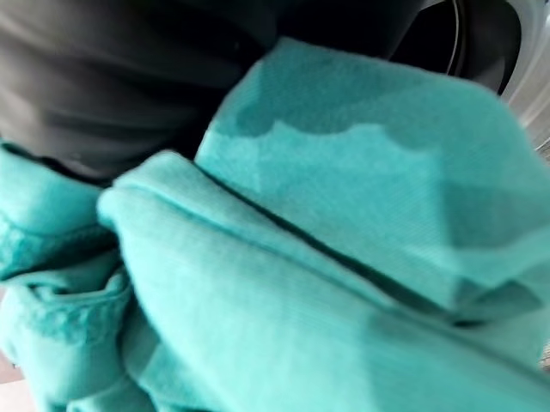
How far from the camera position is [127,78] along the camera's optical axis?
6.2 cm

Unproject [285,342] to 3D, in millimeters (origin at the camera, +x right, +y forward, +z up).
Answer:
(3, 35, -16)

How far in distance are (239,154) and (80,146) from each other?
0.127 ft

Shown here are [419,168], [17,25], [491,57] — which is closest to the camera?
[17,25]

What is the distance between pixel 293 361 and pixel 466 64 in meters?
0.34

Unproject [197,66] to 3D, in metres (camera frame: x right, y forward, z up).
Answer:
(-0.016, 0.067, 0.038)

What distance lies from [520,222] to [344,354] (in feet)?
0.12

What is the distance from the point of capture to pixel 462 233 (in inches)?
1.77

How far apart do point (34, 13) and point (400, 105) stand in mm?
57

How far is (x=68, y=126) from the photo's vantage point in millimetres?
60

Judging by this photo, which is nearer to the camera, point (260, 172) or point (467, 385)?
point (467, 385)

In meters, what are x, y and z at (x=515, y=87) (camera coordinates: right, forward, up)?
(0.269, 0.282, 0.138)

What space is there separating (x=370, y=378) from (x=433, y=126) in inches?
1.75

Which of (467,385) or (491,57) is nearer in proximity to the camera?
(467,385)

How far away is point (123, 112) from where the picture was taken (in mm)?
68

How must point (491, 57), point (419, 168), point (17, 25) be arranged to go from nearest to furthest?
point (17, 25) < point (419, 168) < point (491, 57)

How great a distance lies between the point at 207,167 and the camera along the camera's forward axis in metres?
0.07

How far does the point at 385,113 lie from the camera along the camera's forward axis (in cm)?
5.4

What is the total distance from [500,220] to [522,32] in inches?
12.32

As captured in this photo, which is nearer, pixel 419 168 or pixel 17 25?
pixel 17 25

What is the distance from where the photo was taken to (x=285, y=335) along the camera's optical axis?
0.04 meters

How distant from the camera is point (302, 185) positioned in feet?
0.19

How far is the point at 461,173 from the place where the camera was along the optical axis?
0.05 meters
